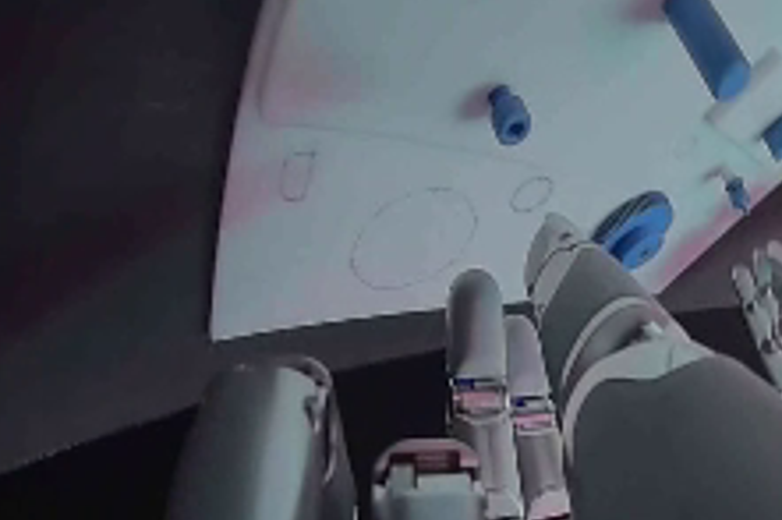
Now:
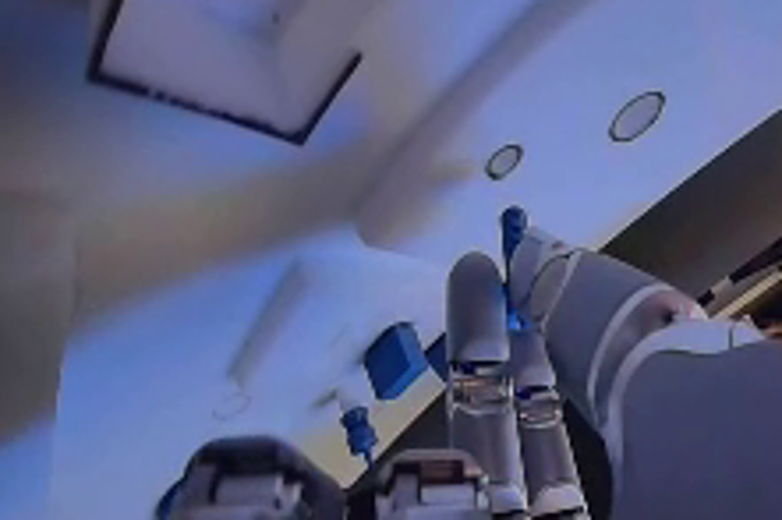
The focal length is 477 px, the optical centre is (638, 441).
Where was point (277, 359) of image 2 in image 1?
[737, 106]
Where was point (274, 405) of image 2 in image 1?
[703, 152]
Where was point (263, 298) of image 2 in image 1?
[756, 59]
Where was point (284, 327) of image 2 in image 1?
[755, 82]
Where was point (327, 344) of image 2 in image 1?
[756, 110]
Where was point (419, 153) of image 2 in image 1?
out of view
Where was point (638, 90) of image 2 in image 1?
out of view
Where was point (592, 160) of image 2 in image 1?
out of view
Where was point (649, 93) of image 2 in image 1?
out of view
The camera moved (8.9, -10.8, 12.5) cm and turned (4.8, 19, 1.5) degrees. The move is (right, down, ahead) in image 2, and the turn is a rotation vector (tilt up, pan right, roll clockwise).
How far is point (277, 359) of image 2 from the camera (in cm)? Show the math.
Match in image 1: (737, 106)
Lens distortion: too large to triangulate
Estimated depth ≈ 13.1 cm
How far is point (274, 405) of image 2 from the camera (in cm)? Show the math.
Match in image 1: (703, 152)
Lens distortion: too large to triangulate
Estimated depth ≈ 15.7 cm
